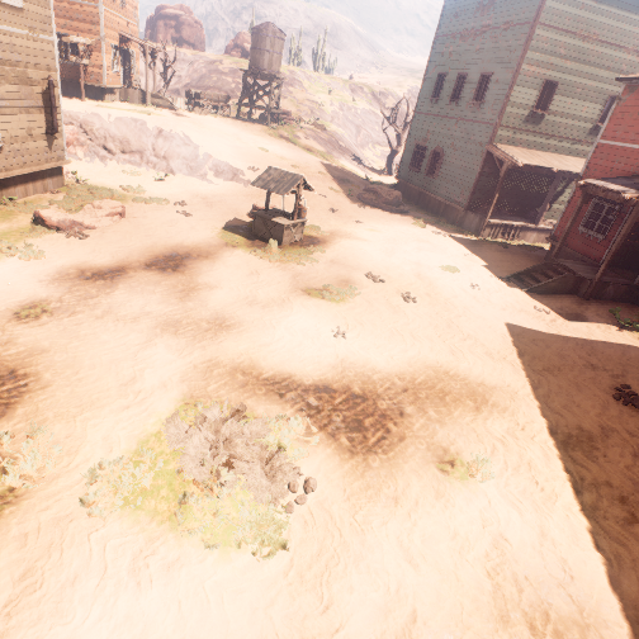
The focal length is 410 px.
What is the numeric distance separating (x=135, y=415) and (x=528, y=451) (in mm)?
6435

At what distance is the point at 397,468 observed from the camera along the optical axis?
6.17 metres

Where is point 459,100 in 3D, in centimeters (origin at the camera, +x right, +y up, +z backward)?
(738, 1170, -2232)

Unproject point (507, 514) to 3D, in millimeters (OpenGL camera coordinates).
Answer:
(2589, -2711, -5884)

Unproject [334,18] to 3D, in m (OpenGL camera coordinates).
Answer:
(2.30, 54.13, -73.18)

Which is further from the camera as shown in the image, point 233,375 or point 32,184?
point 32,184

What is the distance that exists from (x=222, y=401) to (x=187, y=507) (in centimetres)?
196

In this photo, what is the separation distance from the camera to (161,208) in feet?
50.8

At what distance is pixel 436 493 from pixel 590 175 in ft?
53.9

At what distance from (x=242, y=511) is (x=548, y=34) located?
2271 centimetres

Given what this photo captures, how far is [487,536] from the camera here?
5458 millimetres

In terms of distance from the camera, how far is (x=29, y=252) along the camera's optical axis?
385 inches

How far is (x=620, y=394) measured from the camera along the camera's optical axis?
9.43 metres

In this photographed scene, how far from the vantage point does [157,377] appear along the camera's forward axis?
6.83 metres

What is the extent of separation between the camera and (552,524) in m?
5.88

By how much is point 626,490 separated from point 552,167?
1666 centimetres

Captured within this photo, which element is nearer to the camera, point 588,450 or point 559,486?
point 559,486

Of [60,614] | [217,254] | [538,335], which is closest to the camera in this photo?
[60,614]

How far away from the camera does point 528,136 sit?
2063cm

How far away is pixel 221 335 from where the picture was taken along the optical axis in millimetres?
8323

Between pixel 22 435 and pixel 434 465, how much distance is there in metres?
5.97

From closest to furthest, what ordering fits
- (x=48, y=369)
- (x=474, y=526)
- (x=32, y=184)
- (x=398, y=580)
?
(x=398, y=580) < (x=474, y=526) < (x=48, y=369) < (x=32, y=184)

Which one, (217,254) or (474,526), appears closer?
(474,526)
